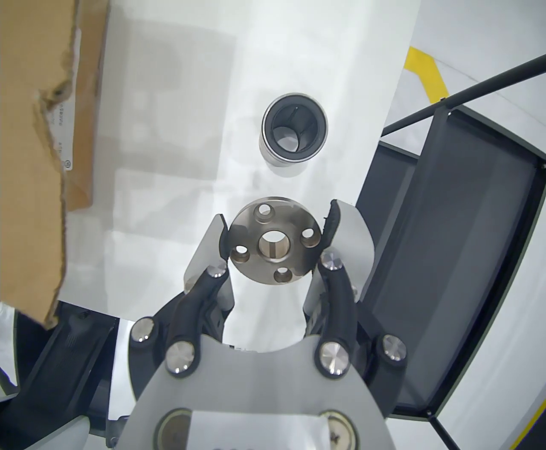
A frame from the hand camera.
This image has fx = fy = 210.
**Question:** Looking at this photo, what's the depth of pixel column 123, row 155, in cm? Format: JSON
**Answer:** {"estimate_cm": 22}

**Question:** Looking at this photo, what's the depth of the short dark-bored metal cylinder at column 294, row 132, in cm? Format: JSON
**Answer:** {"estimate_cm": 21}

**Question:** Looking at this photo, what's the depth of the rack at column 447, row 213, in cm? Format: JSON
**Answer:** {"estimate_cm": 46}

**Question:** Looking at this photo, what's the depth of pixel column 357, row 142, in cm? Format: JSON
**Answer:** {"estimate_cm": 22}

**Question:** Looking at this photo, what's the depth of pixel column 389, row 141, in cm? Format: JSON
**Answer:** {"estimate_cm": 81}

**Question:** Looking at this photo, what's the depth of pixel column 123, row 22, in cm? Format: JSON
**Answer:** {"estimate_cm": 19}

